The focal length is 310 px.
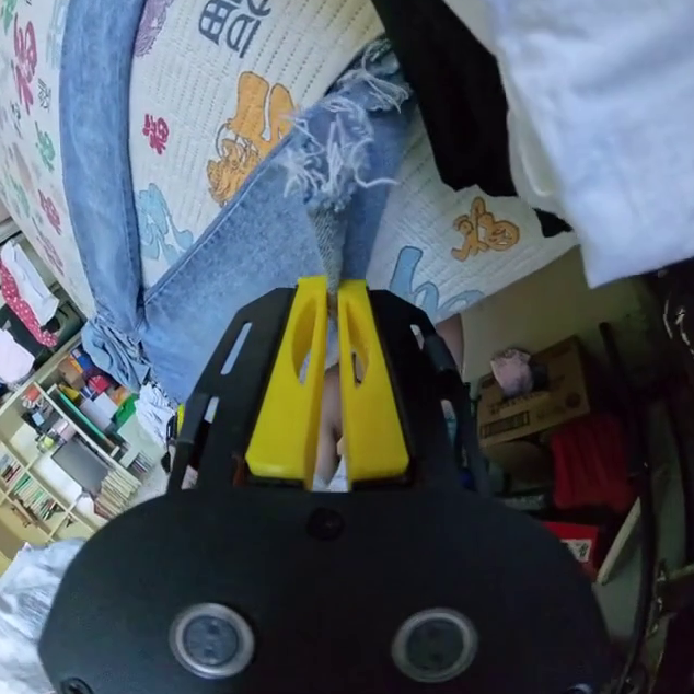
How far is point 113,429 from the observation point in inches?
75.75

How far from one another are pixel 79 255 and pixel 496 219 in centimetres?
76.0

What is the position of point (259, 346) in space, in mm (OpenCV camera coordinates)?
(-25, 0, 88)

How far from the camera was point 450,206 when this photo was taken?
19.0 centimetres

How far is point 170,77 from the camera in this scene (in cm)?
16.9

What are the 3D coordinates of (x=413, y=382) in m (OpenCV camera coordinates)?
(0.017, 0.010, 0.081)

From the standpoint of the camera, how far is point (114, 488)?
66.45 inches

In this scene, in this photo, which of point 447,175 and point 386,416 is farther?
point 447,175

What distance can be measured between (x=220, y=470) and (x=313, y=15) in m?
0.24

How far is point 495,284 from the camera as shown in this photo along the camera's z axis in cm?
24.2

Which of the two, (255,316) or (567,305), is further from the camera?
(567,305)

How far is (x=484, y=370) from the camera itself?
35.27 inches

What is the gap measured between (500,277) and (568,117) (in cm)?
19.6

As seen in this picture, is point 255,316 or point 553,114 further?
point 255,316

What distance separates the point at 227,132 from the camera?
19.8cm

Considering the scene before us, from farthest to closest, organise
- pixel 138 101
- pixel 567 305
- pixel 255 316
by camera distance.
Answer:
pixel 567 305 → pixel 138 101 → pixel 255 316

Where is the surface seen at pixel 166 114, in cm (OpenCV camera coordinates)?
(-16.7, -20.4, 19.8)

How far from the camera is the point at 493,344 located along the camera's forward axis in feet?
2.69

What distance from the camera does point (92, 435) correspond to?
1.73 meters

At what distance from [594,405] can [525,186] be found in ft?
2.40

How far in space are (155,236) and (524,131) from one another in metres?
0.41

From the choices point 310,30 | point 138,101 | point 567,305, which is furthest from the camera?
point 567,305

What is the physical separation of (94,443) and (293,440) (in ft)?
7.94
